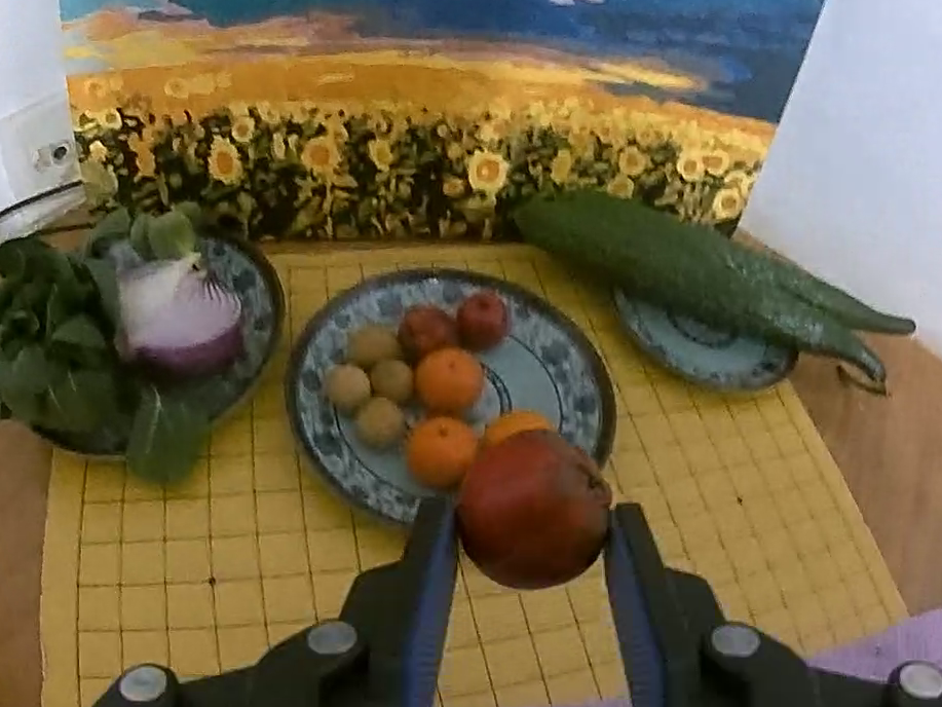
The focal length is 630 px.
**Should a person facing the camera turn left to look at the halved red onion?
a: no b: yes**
a

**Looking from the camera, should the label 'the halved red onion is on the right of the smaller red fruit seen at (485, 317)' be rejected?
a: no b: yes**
b

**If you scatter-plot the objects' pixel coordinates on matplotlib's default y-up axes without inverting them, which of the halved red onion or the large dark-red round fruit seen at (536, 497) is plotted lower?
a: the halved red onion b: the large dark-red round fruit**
a

